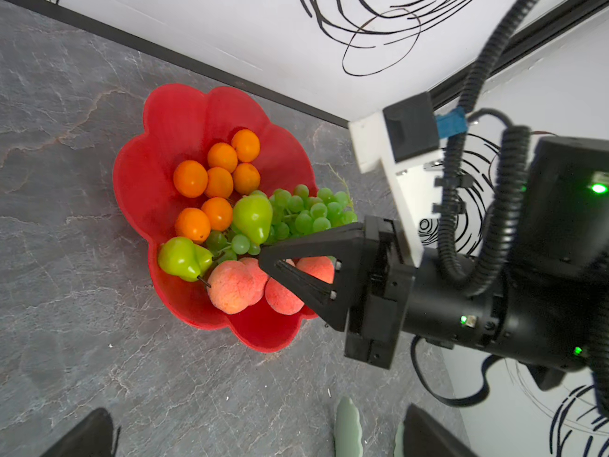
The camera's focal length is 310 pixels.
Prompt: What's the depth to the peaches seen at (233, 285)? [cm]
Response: 24.8 centimetres, roughly.

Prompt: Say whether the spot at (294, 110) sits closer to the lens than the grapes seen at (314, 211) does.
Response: No

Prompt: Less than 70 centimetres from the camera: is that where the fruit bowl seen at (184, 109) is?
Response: Yes

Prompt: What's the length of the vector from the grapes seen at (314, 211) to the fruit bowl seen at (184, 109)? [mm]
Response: About 159 millimetres apart.

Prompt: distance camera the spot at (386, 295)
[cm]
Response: It's roughly 18.3 centimetres from the lens.

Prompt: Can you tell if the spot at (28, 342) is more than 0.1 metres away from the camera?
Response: Yes

